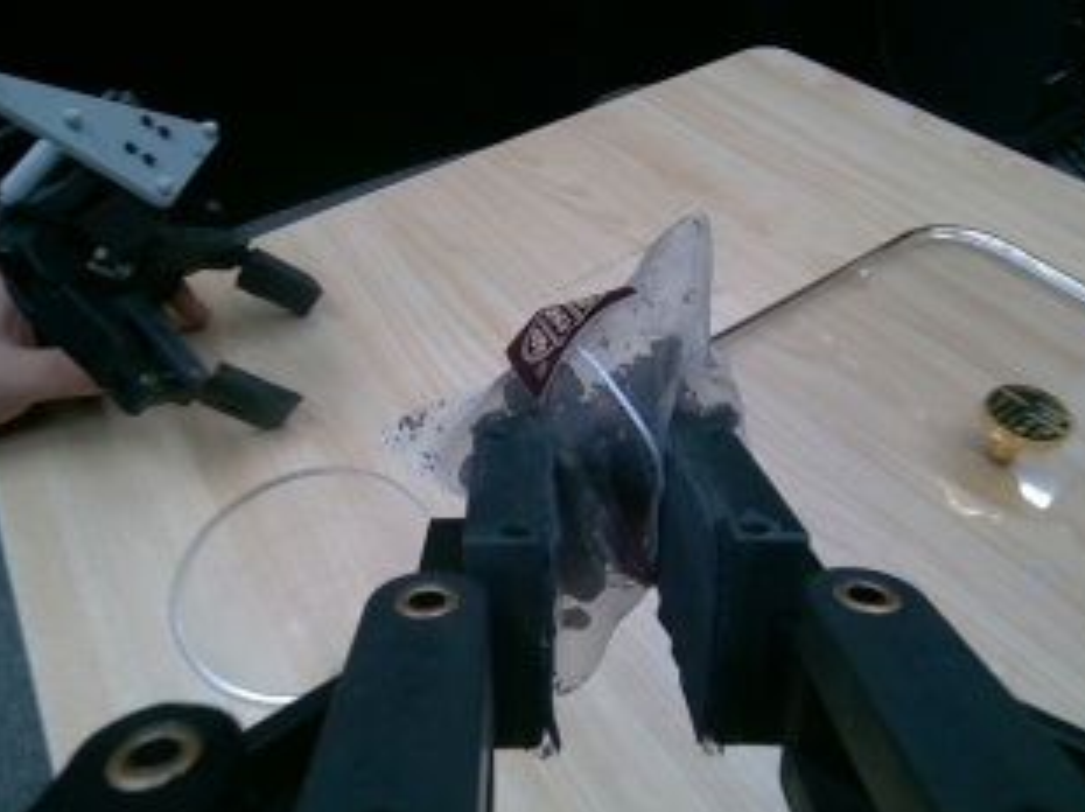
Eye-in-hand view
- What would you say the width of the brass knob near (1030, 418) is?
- It's about 0.034 metres across.
